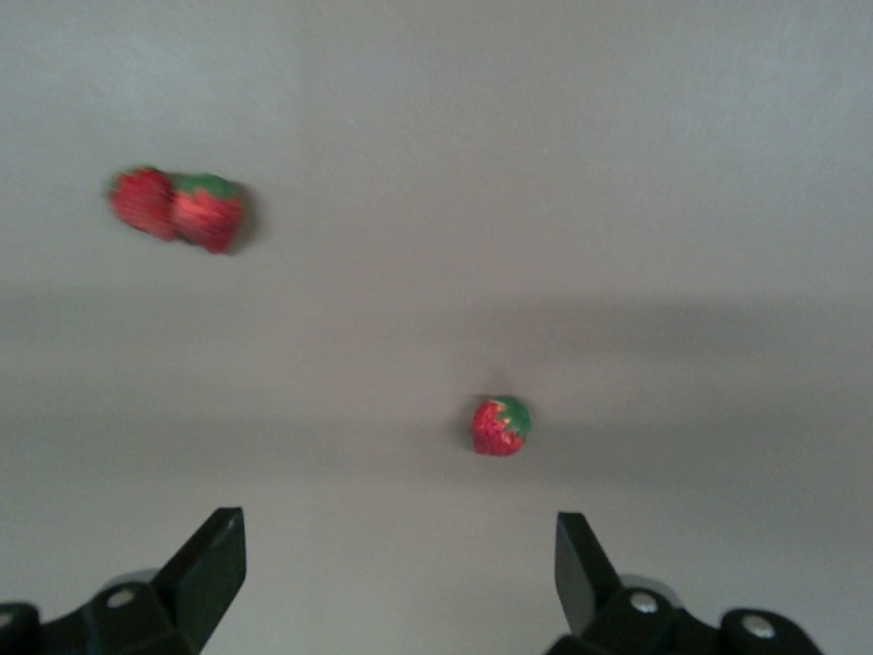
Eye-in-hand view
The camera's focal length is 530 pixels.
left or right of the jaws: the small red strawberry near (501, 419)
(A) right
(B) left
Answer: A
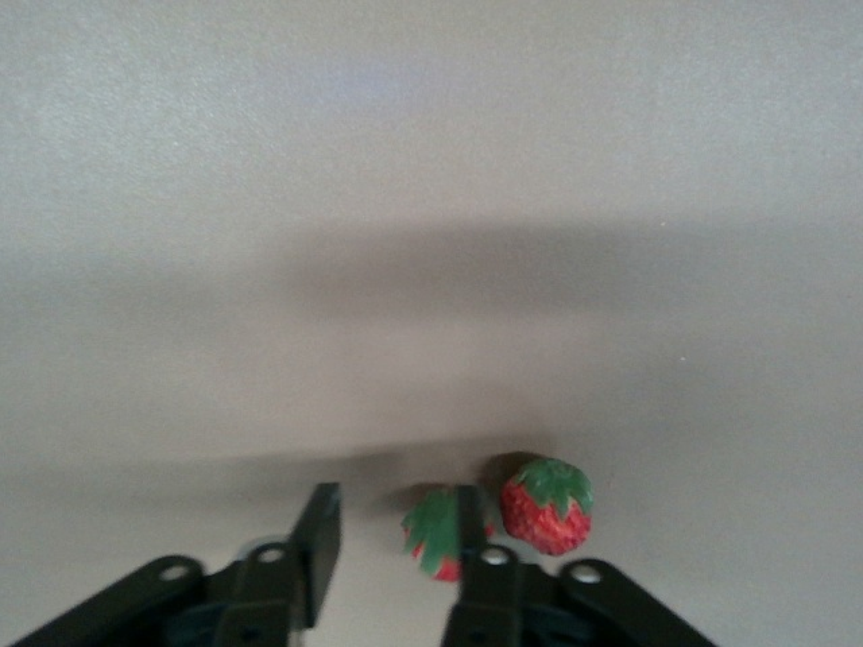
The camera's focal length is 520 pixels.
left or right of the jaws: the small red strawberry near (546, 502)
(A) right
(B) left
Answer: A
